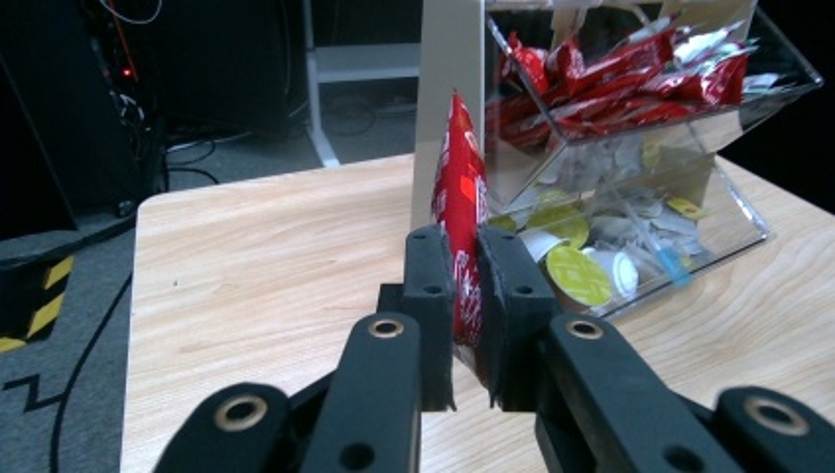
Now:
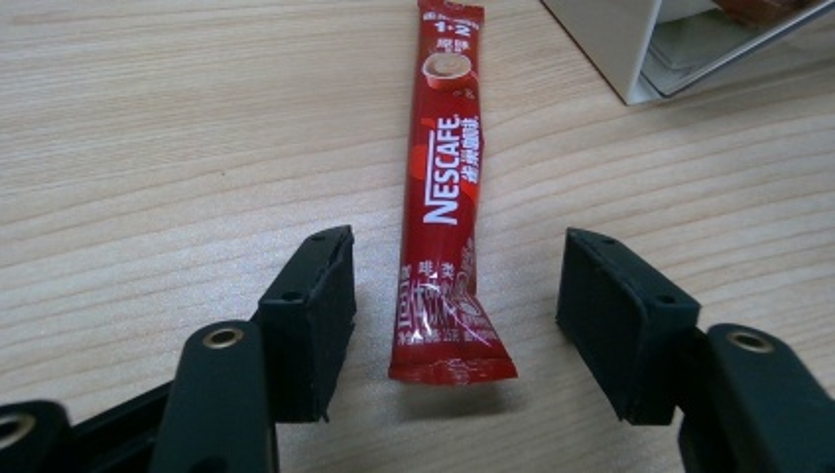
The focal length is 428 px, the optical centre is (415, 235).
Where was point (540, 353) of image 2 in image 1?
out of view
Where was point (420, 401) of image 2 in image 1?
out of view
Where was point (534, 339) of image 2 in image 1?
out of view
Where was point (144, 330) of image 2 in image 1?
out of view
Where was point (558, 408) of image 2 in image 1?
out of view
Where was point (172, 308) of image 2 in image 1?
out of view
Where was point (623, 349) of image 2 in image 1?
on the gripper
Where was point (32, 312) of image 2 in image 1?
out of view
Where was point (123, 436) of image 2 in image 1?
on the gripper
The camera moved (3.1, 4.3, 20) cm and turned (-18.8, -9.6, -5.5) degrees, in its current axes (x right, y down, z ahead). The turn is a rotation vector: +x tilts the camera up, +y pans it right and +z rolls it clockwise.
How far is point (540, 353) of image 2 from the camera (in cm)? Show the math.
Same point in image 1: out of view, so can't triangulate
Depth ~ 10.1 cm
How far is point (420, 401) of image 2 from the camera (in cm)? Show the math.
Same point in image 1: out of view, so can't triangulate
Depth ~ 9.6 cm
